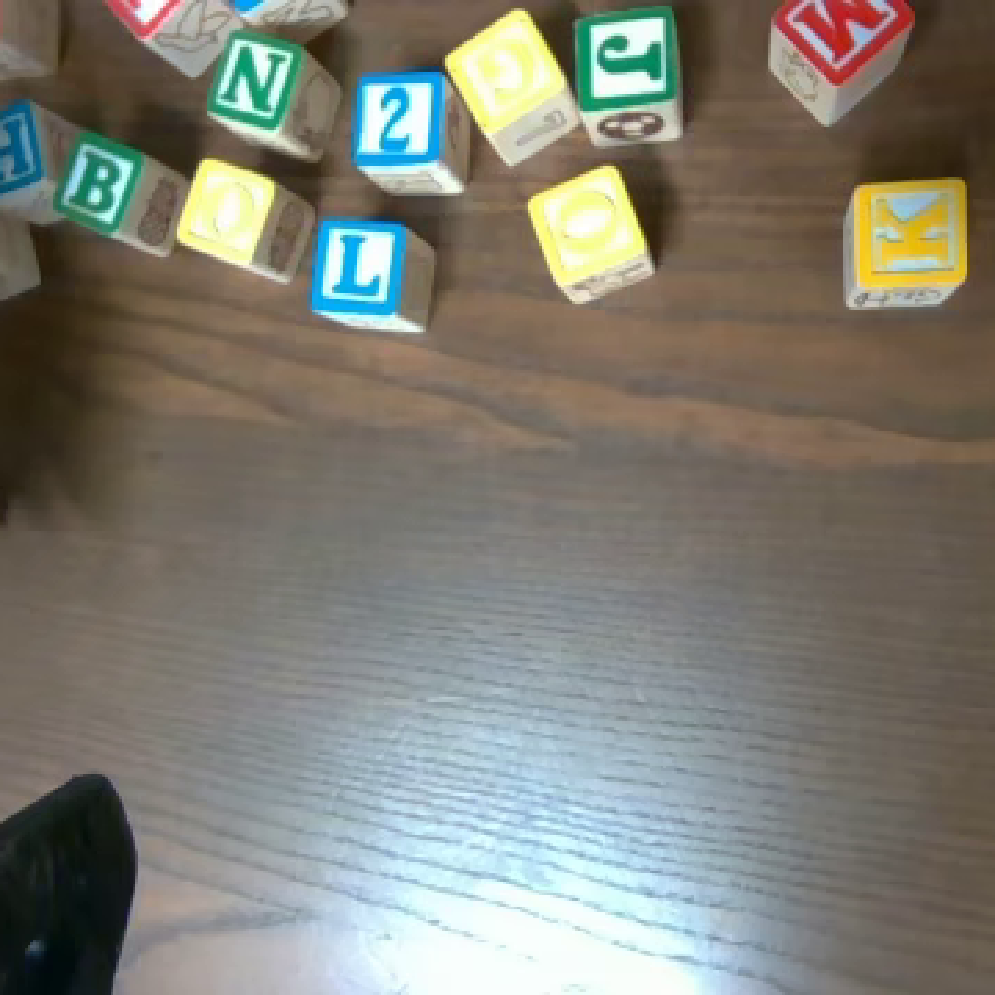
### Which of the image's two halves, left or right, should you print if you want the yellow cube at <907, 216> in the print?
Right.

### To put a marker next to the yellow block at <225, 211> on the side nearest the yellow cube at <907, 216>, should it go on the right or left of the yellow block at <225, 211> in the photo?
Right.

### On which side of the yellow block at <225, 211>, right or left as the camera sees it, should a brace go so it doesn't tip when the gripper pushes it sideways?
Left.

